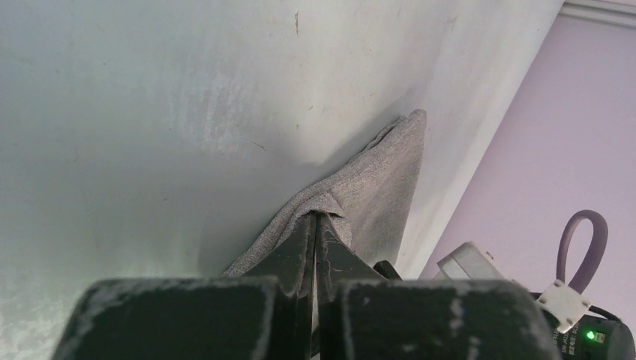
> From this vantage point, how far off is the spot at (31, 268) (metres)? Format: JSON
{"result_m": 0.068}
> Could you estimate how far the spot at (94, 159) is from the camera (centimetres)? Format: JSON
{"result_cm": 6.8}
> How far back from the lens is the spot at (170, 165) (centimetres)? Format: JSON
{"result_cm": 8.4}
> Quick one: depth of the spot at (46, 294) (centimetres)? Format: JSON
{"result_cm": 7.3}
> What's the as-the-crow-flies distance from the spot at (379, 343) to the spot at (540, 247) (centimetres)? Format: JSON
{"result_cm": 86.3}
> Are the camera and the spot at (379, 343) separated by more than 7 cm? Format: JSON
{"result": false}
